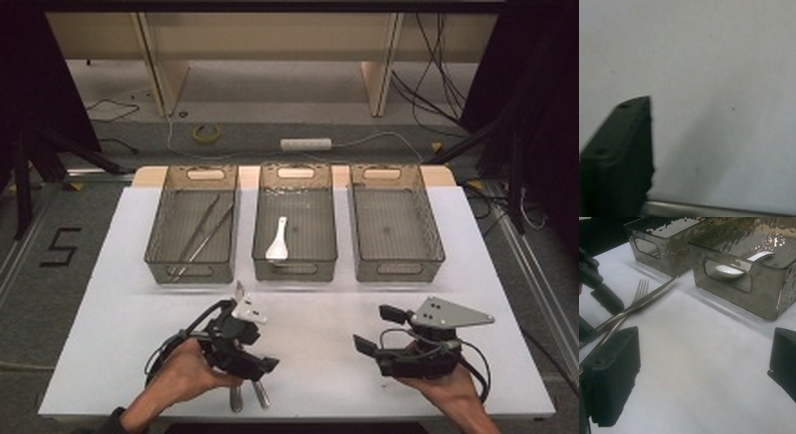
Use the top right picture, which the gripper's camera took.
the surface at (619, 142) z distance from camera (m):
0.076
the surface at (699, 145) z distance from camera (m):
0.145
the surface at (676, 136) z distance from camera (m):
0.145
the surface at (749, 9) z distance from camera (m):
0.161
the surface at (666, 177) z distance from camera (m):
0.141
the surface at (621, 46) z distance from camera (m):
0.153
